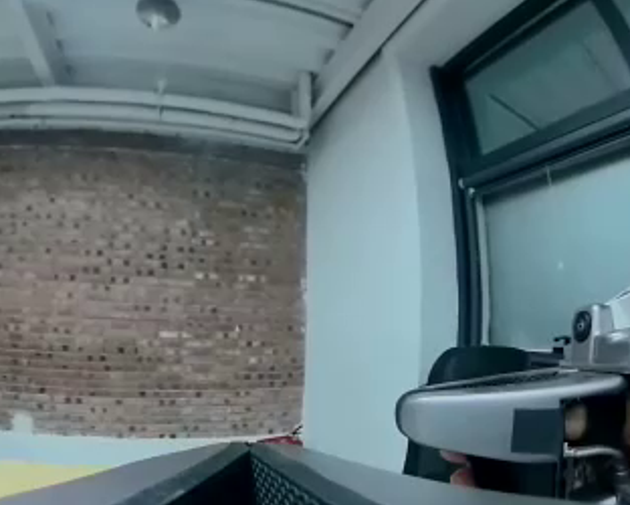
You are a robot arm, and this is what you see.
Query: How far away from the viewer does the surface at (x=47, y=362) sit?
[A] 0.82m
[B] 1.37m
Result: [B]
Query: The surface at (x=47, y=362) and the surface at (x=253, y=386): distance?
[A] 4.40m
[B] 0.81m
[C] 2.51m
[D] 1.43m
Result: [D]
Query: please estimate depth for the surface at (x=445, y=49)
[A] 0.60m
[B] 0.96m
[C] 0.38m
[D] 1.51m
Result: [D]
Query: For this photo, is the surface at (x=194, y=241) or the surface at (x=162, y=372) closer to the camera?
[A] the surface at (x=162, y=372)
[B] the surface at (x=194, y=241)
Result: [A]
